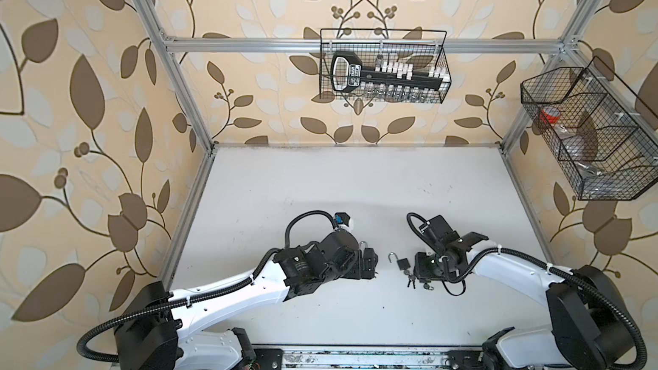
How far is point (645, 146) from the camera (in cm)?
66.2
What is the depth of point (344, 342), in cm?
79.3
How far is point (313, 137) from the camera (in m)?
1.242
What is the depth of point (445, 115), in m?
1.153
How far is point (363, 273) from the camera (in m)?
0.701
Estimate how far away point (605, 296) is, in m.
0.449
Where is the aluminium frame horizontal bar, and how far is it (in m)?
(172, 45), 0.929 m
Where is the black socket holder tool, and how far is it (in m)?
(400, 80), 0.836 m
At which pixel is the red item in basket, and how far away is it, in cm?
(548, 113), 88.8 cm
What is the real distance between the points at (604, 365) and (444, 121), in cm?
89.7
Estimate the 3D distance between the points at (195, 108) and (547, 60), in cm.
119.0
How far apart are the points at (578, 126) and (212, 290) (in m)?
0.964
